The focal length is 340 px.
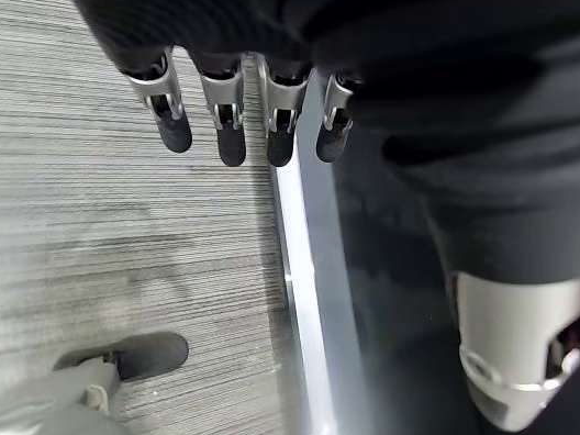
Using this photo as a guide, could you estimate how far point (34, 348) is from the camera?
468 millimetres

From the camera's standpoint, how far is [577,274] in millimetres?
62

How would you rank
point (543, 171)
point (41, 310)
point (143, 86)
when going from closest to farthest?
point (543, 171) → point (143, 86) → point (41, 310)

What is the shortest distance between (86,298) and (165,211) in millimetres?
170

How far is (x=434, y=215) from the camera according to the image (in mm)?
70

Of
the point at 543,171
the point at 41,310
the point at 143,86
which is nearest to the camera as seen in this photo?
the point at 543,171

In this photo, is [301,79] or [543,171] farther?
[301,79]

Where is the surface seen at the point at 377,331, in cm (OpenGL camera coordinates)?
(14.1, -18.4, -55.9)

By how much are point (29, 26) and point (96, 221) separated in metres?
0.321

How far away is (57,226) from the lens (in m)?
0.499

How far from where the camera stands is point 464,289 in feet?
0.247

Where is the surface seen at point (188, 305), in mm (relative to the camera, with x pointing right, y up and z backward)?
(-163, -142, -547)

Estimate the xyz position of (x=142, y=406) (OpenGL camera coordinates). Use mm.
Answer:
(-218, -280, -503)

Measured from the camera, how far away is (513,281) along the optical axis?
0.067 metres

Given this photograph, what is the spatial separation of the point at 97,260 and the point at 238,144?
431 mm

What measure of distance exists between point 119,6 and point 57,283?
1.759 feet

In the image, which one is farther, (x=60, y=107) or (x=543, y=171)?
(x=60, y=107)

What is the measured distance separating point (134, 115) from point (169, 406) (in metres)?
0.463

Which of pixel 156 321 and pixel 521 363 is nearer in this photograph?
pixel 521 363

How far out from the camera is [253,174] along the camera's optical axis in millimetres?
623

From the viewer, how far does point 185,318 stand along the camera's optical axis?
1.779 ft

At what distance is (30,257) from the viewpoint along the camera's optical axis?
48.2cm

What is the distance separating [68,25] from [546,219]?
2.301 ft
